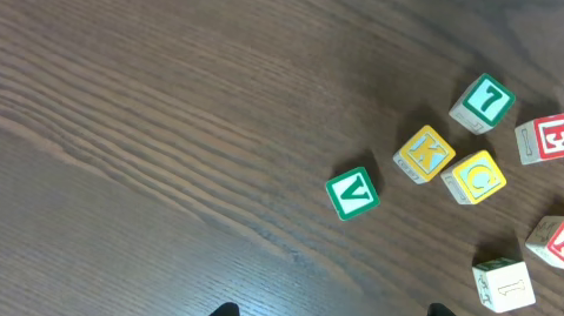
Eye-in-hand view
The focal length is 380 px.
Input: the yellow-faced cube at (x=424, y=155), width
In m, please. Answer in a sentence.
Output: A grasp on the yellow-faced cube at (x=424, y=155) requires a jaw opening of about 0.034 metres.
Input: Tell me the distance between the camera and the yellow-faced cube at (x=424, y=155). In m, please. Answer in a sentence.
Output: Relative to the camera, the yellow-faced cube at (x=424, y=155) sits at a depth of 0.271 metres.
